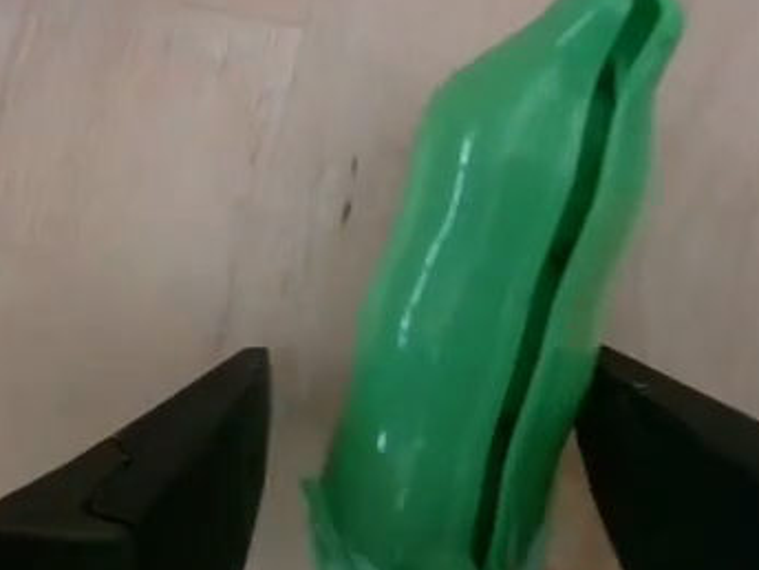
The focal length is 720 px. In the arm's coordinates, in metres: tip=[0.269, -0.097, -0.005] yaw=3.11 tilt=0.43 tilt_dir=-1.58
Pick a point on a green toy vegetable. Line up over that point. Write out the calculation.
Green toy vegetable: pixel (497, 314)
Where the gripper would land: (405, 382)
Offset right in the image ≈ 0.007 m
Offset up in the image ≈ 0.009 m
Image right, in the arm's axes = (cos(yaw), sin(yaw)) = (cos(3.11), sin(3.11)) = (-1.000, 0.032)
Image up, in the arm's axes = (-sin(yaw), cos(yaw)) = (-0.032, -1.000)
Move = offset right * image right + offset up * image up = 0.007 * (-1.000, 0.032) + 0.009 * (-0.032, -1.000) = (-0.007, -0.009) m
Goal = tip + move = (0.269, -0.097) + (-0.007, -0.009) = (0.262, -0.106) m
Length of the move = sqrt((-0.007)^2 + (-0.009)^2) = 0.011 m
Lined up already (within 0.02 m)? 0.011 < 0.02, so yes
